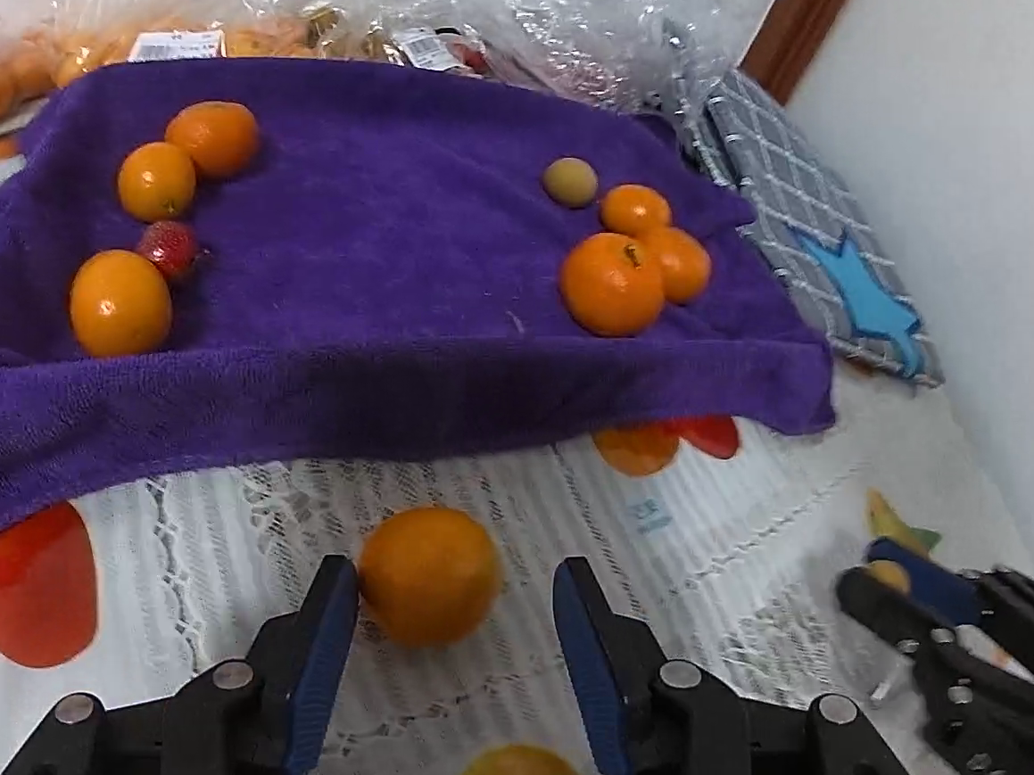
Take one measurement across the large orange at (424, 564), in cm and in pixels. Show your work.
True size: about 3.2 cm
Endpoints: (399, 513), (461, 638)
Size in pixels = sqrt((461 - 399)^2 + (638 - 513)^2) = 140 px
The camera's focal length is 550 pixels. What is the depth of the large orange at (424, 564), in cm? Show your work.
Distance = focal length * true size / size in pixels = 550 * 3.2 / 140 = 12.6 cm
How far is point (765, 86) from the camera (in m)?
0.511
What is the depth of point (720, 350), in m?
0.185
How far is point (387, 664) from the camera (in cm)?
12.9
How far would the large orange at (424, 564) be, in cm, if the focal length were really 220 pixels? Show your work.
Distance = focal length * true size / size in pixels = 220 * 3.2 / 140 = 5.0 cm
